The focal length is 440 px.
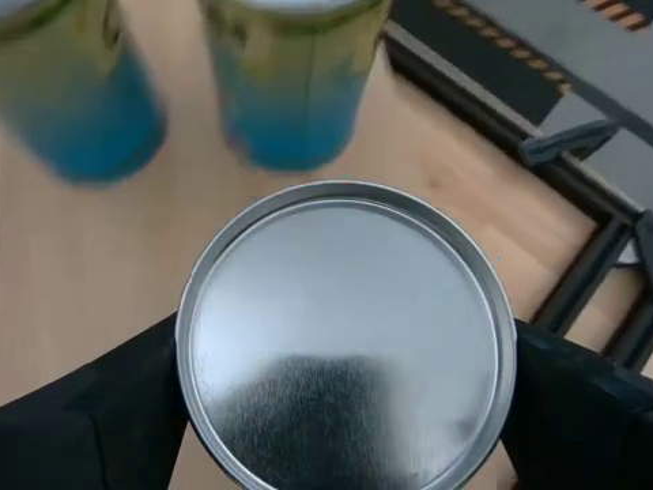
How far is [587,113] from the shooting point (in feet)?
4.631

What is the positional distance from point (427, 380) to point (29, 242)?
0.185 meters

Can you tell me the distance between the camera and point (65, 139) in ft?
0.546

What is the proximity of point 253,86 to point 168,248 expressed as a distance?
8.4 centimetres

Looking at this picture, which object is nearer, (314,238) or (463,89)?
(314,238)

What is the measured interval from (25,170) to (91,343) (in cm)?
9.1

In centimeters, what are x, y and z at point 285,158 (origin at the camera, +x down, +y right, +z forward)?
(-3.8, -1.9, 19.8)

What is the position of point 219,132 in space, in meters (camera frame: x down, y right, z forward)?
(-0.055, -0.053, 0.215)

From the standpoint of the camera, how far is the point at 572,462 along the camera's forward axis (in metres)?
0.074

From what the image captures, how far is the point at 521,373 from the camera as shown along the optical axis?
0.287 ft

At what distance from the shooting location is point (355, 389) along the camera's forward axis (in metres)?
0.090

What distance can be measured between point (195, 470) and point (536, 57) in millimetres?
1625

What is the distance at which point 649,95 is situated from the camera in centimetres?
146.2

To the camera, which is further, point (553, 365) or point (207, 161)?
point (207, 161)

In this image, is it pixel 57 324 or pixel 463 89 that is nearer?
pixel 57 324

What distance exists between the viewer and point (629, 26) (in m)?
1.538

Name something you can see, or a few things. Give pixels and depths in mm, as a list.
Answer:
- can (344, 335): 93 mm

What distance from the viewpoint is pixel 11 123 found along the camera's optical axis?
15.5cm
